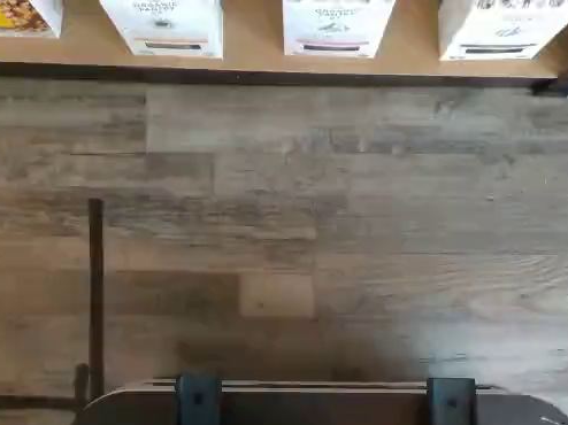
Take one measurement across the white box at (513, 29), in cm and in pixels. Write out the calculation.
Physical span ≈ 14.6 cm
Opposite edges: (439, 29), (560, 29)
Span in the image = 560 - 439 = 121 px
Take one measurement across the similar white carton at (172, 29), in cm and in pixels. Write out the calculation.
Physical span ≈ 12.4 cm
Opposite edges: (117, 29), (222, 29)
Span in the image = 222 - 117 = 105 px
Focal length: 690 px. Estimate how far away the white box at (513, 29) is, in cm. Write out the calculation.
Depth = focal length × physical span / span in the image = 690 × 14.6 / 121 = 83.3 cm
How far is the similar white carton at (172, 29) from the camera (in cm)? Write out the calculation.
Depth = focal length × physical span / span in the image = 690 × 12.4 / 105 = 81.5 cm
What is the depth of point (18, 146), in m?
1.002
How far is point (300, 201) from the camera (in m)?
0.991
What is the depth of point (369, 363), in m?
0.985
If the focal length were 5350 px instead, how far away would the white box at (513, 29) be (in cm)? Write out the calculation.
Depth = focal length × physical span / span in the image = 5350 × 14.6 / 121 = 645.5 cm
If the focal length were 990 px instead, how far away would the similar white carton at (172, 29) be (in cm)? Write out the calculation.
Depth = focal length × physical span / span in the image = 990 × 12.4 / 105 = 116.9 cm
